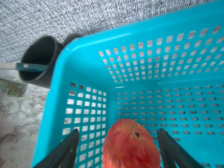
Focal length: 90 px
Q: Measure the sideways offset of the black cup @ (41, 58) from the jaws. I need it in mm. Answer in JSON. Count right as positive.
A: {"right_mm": -150}
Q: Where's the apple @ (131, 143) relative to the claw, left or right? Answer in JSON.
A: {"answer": "right"}
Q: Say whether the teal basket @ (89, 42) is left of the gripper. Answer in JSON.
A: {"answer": true}
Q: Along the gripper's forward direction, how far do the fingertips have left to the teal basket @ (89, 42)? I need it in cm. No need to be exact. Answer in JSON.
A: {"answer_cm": 6}
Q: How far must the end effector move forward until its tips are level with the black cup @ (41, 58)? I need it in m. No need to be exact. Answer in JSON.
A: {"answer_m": 0.12}
